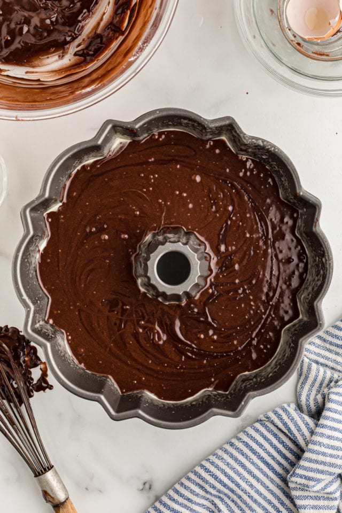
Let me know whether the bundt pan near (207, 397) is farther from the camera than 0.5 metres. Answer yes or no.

Yes

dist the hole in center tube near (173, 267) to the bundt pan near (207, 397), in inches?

approx 4.4 inches

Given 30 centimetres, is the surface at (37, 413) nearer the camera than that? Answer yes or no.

No

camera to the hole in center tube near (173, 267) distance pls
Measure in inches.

That's 27.1 inches.

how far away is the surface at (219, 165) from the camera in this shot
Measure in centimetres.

Looks like 67.0 centimetres.

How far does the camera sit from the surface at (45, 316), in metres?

Approximately 0.670 metres.

